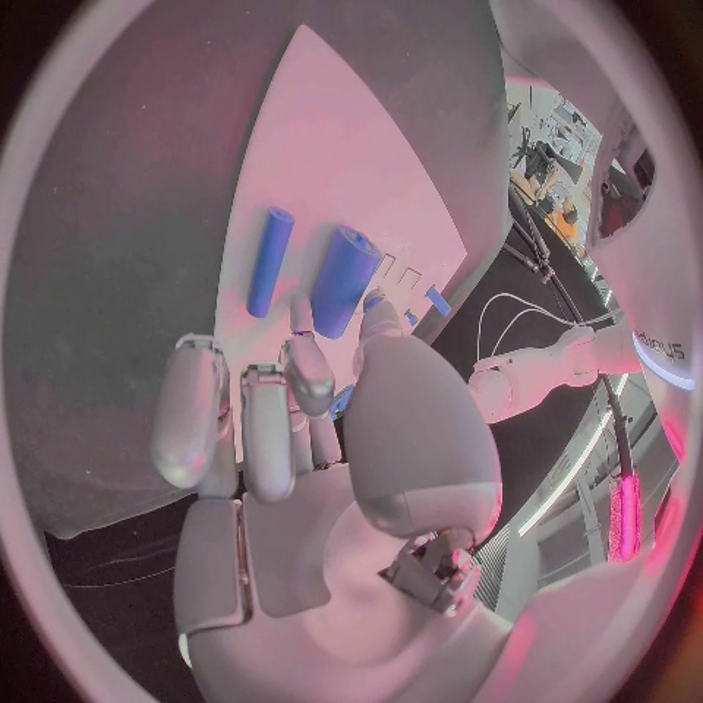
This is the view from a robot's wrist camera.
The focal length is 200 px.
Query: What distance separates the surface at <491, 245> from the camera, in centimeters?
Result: 41 centimeters
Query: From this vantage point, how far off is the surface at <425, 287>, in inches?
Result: 11 inches
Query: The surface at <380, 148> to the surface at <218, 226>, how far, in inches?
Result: 4 inches
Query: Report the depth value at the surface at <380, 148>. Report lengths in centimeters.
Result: 10 centimeters
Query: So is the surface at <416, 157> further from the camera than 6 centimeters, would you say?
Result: yes
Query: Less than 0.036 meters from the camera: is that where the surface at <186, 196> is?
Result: no
